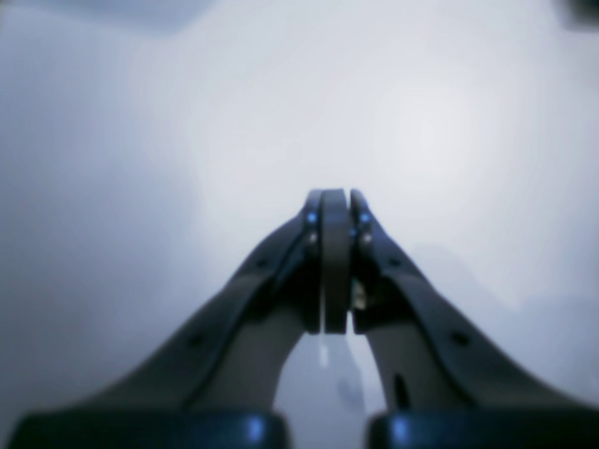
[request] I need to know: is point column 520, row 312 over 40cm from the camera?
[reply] no
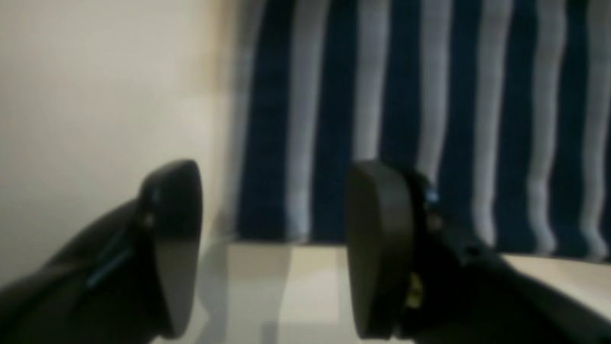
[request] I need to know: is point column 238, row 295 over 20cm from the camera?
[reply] no
